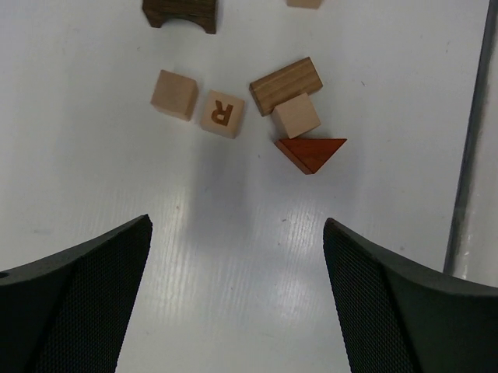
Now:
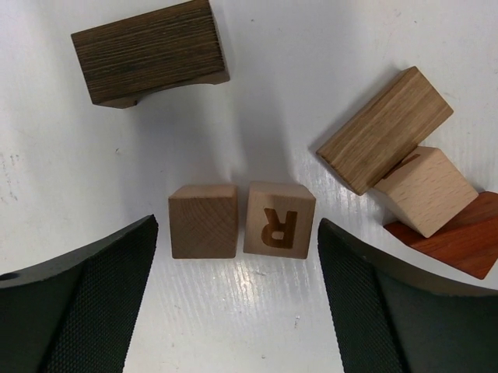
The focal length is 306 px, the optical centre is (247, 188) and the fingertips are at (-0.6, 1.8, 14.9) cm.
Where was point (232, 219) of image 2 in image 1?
[191, 92]
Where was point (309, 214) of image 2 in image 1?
[239, 108]
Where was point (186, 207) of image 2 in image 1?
[169, 76]
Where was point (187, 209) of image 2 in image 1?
[169, 77]
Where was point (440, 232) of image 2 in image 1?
[297, 138]
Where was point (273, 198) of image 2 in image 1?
[221, 95]
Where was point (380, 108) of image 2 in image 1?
[286, 70]
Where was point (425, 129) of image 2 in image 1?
[306, 89]
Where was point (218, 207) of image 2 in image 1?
[185, 83]
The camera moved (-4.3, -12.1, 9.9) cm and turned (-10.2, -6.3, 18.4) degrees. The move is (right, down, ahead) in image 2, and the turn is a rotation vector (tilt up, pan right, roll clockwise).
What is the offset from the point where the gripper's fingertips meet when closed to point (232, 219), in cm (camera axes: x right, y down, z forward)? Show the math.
Same point in image 1: (191, 92)
Lens distortion: small
With the camera's turn undone = (191, 92) rotated by (10.2, 6.3, -18.4) degrees = (185, 51)
Shift in y = 51 - 219 = -168 px
Pixels from centre = 51 - 188 = -137 px
Depth = (focal length · move down - pixels from centre · move ahead) / shift = (306 · (-12.1) - (-137) · 9.9) / (-168) = (-3702.6 - (-1356.3)) / (-168) = -2346.3 / (-168) = 14.0 cm
Right of the camera = (x - centre x) · depth / focal length = (232 - 247) · 14.0 / 306 = -0.7 cm
Down from the camera = (y - centre y) · depth / focal length = (219 - 188) · 14.0 / 306 = 1.4 cm
From the fingertips = (right, down, depth) - fingertips = (-0.7, 1.4, 14.0) - (-0.6, 1.8, 14.9) = (-0.1, -0.4, -0.9) cm
If I closed now, would that point be between the fingertips? maybe
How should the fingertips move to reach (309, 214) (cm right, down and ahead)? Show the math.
Same point in image 1: (239, 108)
Lens distortion: small
With the camera's turn undone = (239, 108) rotated by (10.2, 6.3, -18.4) degrees = (237, 49)
Shift in y = 49 - 214 = -165 px
Pixels from centre = 49 - 188 = -139 px
Depth = (focal length · move down - pixels from centre · move ahead) / shift = (306 · (-12.1) - (-139) · 9.9) / (-165) = (-3702.6 - (-1376.1)) / (-165) = -2326.5 / (-165) = 14.1 cm
Right of the camera = (x - centre x) · depth / focal length = (309 - 247) · 14.1 / 306 = 2.9 cm
Down from the camera = (y - centre y) · depth / focal length = (214 - 188) · 14.1 / 306 = 1.2 cm
From the fingertips = (right, down, depth) - fingertips = (2.9, 1.2, 14.1) - (-0.6, 1.8, 14.9) = (3.5, -0.6, -0.8) cm
If I closed now, would that point be between the fingertips? maybe
